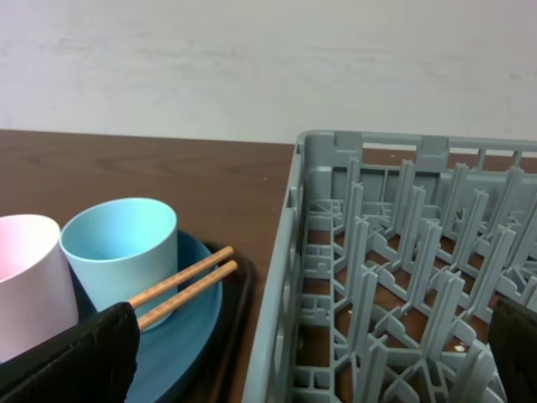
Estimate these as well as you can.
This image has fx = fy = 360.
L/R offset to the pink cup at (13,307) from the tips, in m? The off-center distance of the pink cup at (13,307) from the gripper centerline is 0.180 m left.
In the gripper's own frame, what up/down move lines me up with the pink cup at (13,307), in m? The up/down move of the end effector in its own frame that lines it up with the pink cup at (13,307) is 0.081 m down.
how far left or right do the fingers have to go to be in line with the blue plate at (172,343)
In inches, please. To line the gripper up with the blue plate at (172,343), it needs to move 4.0 in left.
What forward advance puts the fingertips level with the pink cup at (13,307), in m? To be level with the pink cup at (13,307), the gripper must still advance 0.101 m.
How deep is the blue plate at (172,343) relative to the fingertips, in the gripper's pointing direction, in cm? Moving straight along its axis, the tool tip reaches the level of the blue plate at (172,343) after 13.2 cm.
